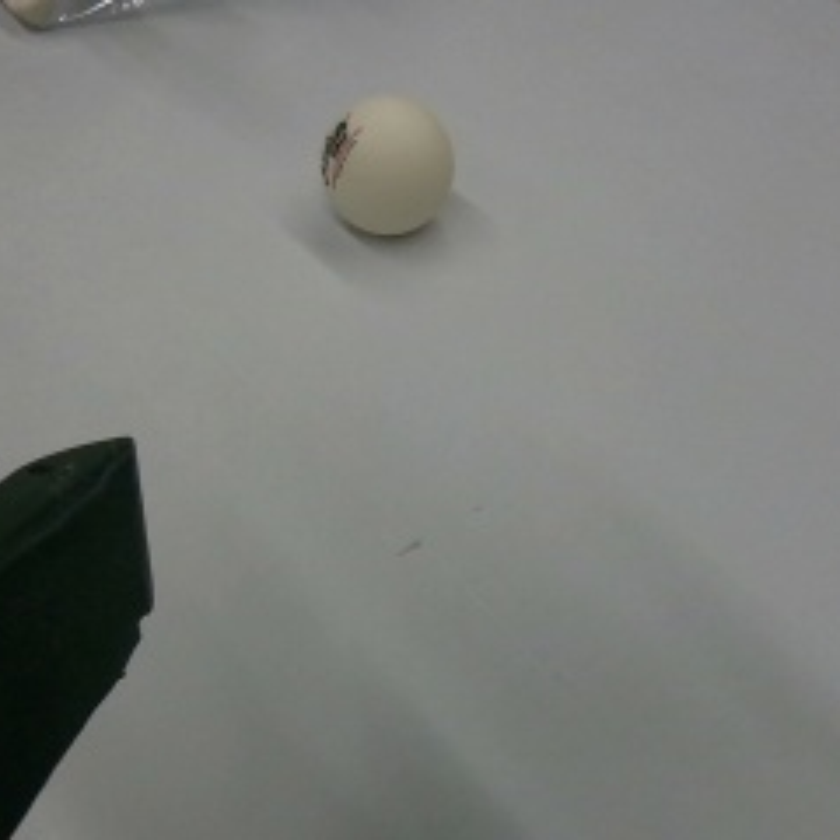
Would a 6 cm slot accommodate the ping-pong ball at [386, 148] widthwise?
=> Yes.
